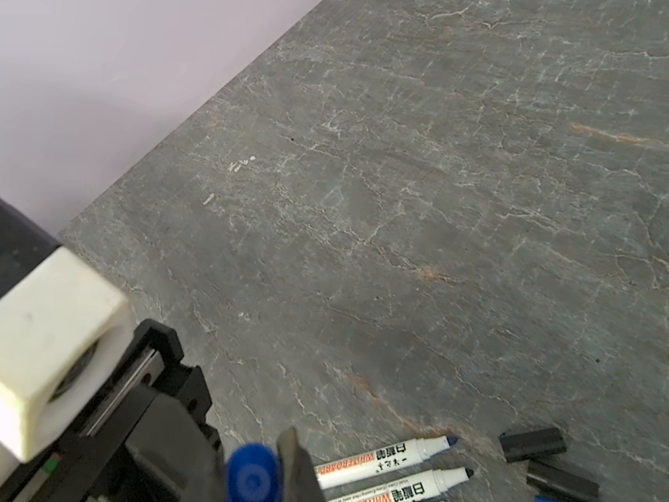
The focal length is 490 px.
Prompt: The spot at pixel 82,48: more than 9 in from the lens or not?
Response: yes

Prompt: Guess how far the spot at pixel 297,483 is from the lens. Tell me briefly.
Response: The depth is 3.2 in.

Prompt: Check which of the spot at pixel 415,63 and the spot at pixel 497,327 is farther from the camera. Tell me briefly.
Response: The spot at pixel 415,63 is farther.

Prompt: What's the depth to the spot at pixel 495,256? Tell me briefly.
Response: About 16.0 in from the camera.

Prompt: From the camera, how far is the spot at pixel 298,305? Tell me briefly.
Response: 17.4 in or so.

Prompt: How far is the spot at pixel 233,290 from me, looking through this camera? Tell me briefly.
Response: That's 18.8 in.

